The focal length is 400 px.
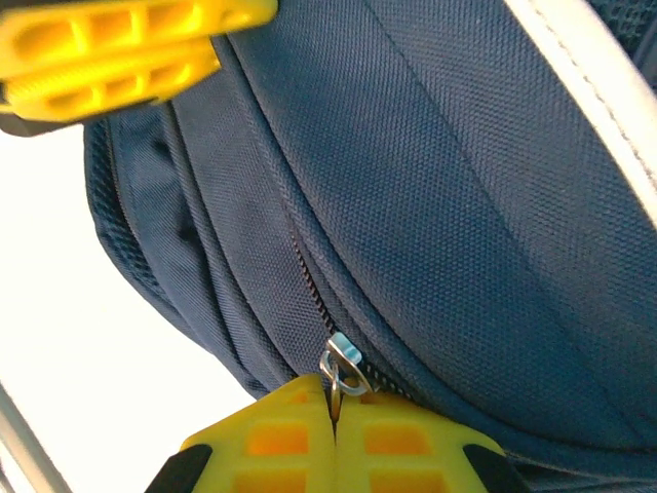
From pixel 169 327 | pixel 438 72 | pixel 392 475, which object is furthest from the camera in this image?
pixel 169 327

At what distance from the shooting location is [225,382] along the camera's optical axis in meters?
0.215

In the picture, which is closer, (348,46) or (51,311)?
(348,46)

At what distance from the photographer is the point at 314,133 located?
0.296 ft

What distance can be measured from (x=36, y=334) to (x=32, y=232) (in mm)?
64

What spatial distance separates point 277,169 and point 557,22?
61 millimetres

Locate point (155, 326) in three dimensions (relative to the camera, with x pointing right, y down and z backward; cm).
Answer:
(-9.9, 4.3, -22.7)

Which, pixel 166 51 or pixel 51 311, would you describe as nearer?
pixel 166 51

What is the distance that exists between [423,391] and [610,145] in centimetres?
5.5

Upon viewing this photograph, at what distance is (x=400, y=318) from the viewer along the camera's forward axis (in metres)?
0.080

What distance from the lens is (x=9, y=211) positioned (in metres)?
0.257

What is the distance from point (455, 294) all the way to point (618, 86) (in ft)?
0.146

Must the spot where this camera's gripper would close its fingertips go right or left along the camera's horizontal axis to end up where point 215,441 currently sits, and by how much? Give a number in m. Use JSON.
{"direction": "left", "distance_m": 0.020}

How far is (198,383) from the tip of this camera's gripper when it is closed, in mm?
151

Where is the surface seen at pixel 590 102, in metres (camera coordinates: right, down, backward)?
(0.044, -0.025, -0.067)

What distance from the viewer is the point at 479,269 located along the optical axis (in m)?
0.078

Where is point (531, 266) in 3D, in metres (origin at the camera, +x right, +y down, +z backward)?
(0.038, 0.003, -0.076)

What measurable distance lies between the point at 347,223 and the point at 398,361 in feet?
0.097

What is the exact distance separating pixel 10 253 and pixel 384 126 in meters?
0.276

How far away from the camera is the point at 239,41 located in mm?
97

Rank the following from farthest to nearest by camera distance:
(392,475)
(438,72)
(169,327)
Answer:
(169,327) > (438,72) > (392,475)

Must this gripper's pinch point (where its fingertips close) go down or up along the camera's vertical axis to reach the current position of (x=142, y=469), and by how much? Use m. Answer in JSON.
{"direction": "down", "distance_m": 0.089}

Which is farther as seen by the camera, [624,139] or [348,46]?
[348,46]

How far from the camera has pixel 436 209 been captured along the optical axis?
79 mm

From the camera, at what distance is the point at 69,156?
0.812ft

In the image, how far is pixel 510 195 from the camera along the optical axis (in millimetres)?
75

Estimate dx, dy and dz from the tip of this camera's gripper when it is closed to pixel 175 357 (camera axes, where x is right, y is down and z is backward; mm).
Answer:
(-88, 25, -130)
